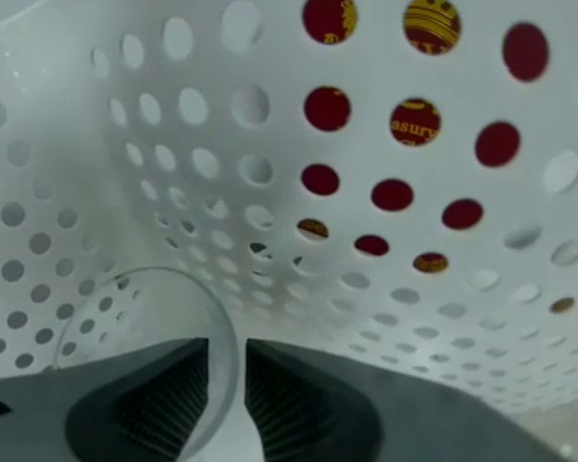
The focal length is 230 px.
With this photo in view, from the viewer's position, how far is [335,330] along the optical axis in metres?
0.095

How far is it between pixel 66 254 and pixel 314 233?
3.97 inches

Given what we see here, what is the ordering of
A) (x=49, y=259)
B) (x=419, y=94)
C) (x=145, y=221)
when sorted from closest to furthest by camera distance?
1. (x=419, y=94)
2. (x=49, y=259)
3. (x=145, y=221)

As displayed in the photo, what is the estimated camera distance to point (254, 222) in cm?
7.1

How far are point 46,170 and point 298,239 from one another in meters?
0.095

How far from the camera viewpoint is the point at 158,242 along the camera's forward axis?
0.338 ft

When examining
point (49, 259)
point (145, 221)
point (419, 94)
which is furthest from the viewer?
point (145, 221)

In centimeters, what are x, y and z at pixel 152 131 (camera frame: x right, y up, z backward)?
(-4.1, 3.1, -5.9)

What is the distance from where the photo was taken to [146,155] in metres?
0.066

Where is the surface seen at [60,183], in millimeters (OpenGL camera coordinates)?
(-86, 19, -59)

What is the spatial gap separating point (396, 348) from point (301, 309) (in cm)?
4.2

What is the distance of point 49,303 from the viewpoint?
0.206 ft

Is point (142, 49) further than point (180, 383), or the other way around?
point (180, 383)

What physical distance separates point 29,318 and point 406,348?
0.156 meters

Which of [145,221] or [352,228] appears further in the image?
[145,221]

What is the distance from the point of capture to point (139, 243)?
10.6 centimetres

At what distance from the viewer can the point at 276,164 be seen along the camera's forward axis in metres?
0.056

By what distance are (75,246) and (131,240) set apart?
2.9 cm

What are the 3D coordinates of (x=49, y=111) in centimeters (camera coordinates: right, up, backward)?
(-7.9, 4.2, -4.5)

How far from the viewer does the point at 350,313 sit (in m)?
0.085

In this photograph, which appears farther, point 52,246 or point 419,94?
point 52,246

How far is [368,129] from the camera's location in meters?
0.044

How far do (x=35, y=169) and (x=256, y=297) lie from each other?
106mm
